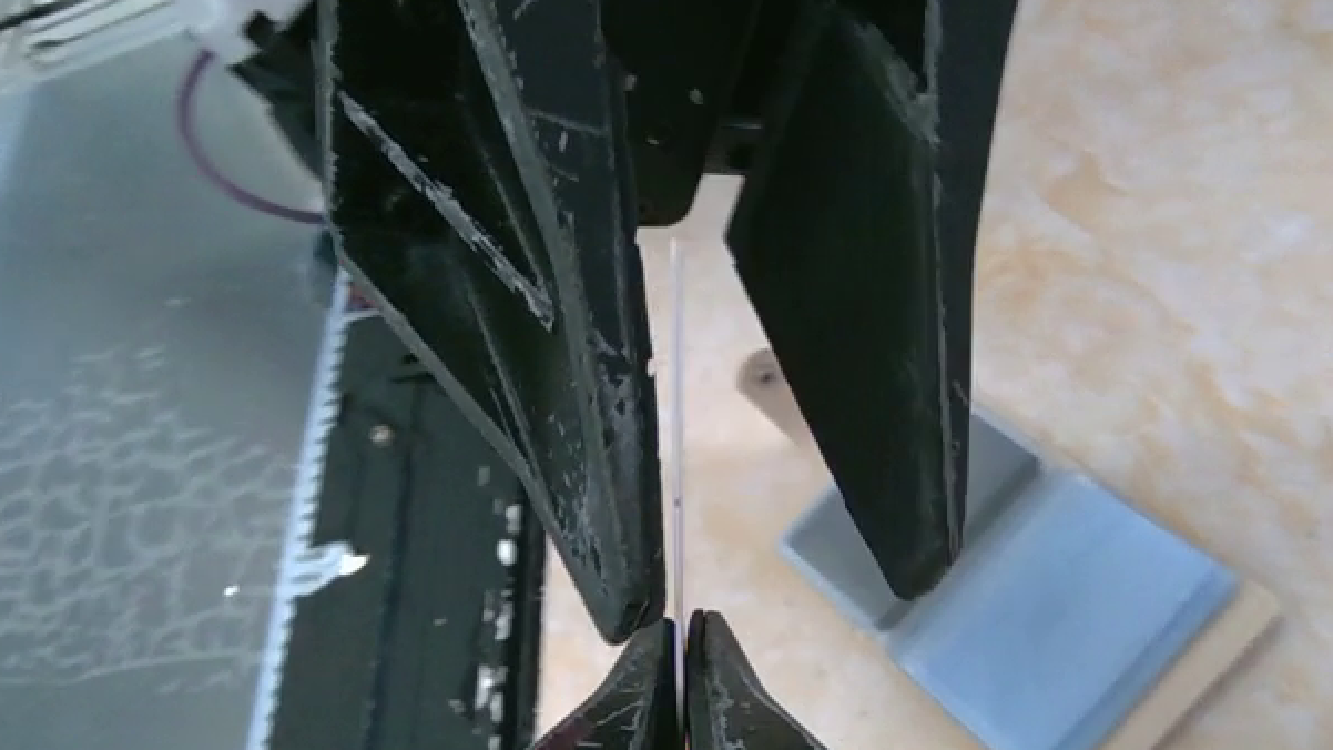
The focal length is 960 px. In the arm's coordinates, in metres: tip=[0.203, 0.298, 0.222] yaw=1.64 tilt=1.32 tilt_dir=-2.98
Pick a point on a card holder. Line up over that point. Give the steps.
Card holder: pixel (1070, 617)
Going straight down, the gripper lands at: (687, 633)
Error right in the picture ≈ 0.069 m
Error up in the picture ≈ 0.057 m
Picture right, in the arm's axes = (cos(yaw), sin(yaw)) = (cos(1.64), sin(1.64)) = (-0.069, 0.998)
Picture up, in the arm's axes = (-sin(yaw), cos(yaw)) = (-0.998, -0.069)
Move = error right × picture right + error up × picture up = 0.069 × (-0.069, 0.998) + 0.057 × (-0.998, -0.069) = (-0.062, 0.065) m
New position = tip + move = (0.203, 0.298) + (-0.062, 0.065) = (0.141, 0.363) m
Length of the move = √((-0.062)² + 0.065²) = 0.090 m
Lined up before the move (within 0.02 m)? 0.090 ≥ 0.02, so no
